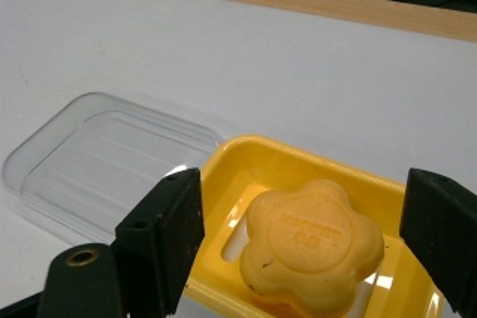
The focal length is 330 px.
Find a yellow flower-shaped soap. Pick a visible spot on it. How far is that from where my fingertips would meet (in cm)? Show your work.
Where the fingertips would meet: pixel (300, 197), depth ≈ 11.2 cm
Yellow flower-shaped soap: pixel (310, 242), depth ≈ 13.7 cm
Ahead = object depth − fingertip depth = 13.7 − 11.2 = 2.5 cm
Right of the fingertips ≈ 0.6 cm
Down from the fingertips ≈ 2.0 cm
Total distance = √(ahead² + right² + down²) = √(2.5² + 0.6² + 2.0²) = 3.3 cm
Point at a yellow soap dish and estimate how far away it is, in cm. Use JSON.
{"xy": [287, 153], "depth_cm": 17.9}
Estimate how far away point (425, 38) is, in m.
0.29
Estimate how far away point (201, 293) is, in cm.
13.9
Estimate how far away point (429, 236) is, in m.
0.09
